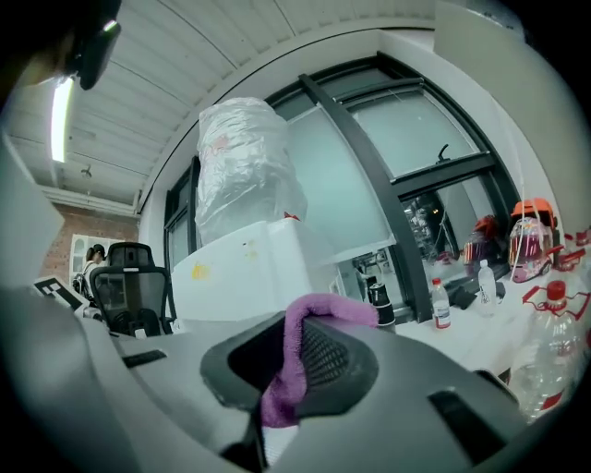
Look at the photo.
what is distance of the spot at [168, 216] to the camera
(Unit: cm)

176.2

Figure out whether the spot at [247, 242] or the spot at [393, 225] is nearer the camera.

spot at [247, 242]

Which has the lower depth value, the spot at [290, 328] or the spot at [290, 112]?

spot at [290, 328]

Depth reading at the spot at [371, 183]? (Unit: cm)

65.1

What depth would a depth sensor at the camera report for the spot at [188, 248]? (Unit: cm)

122.5

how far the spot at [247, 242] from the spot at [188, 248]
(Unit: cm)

150.1

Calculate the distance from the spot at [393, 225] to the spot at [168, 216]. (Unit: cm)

279.0

